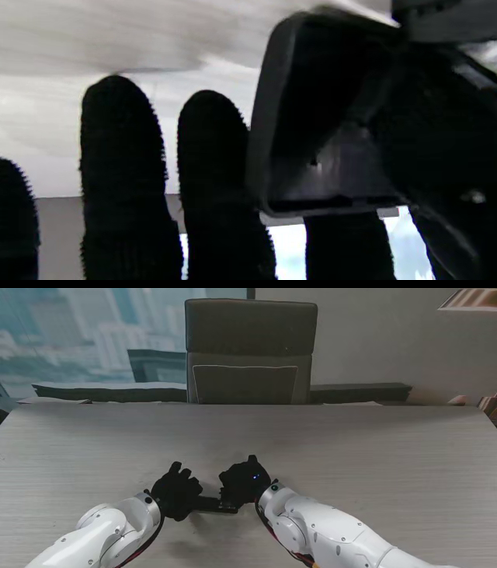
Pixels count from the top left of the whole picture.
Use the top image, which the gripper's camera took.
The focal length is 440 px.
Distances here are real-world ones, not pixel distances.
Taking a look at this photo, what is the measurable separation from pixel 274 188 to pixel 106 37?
44mm

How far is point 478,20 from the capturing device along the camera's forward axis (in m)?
0.067

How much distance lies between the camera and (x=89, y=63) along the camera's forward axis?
9.4cm

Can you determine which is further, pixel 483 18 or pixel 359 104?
pixel 359 104

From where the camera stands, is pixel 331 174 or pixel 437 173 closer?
pixel 437 173

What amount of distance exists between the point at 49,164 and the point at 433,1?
0.209m

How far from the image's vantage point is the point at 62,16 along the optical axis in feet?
0.238

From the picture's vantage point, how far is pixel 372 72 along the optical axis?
0.086 meters

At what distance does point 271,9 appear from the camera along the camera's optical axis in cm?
7.6

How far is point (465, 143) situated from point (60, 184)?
30.9cm

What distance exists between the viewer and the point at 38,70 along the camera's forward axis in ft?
0.312

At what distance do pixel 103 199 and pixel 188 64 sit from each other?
3.4 centimetres

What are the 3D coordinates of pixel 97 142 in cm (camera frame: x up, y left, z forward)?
(0.0, 3.2, 9.5)

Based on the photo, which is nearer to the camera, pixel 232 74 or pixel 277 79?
pixel 277 79

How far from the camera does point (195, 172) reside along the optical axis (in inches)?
4.06

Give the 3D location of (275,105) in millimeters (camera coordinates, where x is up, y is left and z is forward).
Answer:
(7, -5, 84)

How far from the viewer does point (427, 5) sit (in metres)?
0.069
